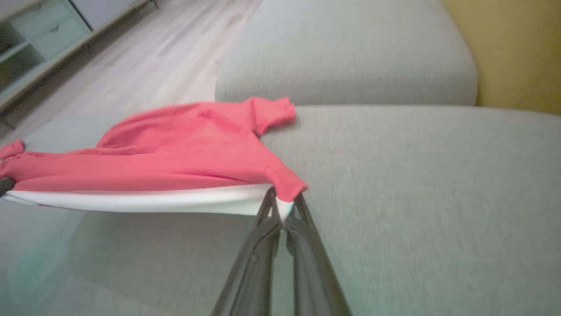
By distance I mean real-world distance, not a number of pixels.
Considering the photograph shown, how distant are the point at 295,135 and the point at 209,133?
110 millimetres

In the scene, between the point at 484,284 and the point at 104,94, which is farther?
the point at 104,94

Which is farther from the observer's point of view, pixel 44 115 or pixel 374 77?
pixel 44 115

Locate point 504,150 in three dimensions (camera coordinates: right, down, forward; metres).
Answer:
(0.242, -0.028, 0.224)

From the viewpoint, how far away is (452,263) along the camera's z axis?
0.561ft

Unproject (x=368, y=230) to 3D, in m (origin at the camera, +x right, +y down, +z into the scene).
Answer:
(0.079, 0.050, 0.195)

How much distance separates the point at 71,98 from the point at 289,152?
187.2 centimetres

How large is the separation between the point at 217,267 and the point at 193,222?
5.7 centimetres

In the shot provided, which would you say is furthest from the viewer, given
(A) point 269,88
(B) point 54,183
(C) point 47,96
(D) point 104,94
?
(C) point 47,96

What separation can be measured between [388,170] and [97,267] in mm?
326

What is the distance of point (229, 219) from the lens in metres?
0.22

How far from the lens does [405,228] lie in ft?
0.63

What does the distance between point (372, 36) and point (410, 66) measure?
0.10 meters

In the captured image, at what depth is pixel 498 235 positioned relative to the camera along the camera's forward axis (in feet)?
0.58

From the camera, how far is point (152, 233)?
23.2cm

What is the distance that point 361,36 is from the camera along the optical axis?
429mm

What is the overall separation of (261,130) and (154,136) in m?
0.14

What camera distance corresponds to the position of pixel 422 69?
1.281ft

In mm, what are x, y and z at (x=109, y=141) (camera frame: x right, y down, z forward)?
(-240, -48, 296)

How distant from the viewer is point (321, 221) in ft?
0.68

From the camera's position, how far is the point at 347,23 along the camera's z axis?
45.4cm

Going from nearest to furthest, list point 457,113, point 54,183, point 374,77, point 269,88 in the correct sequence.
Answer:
point 54,183, point 457,113, point 374,77, point 269,88
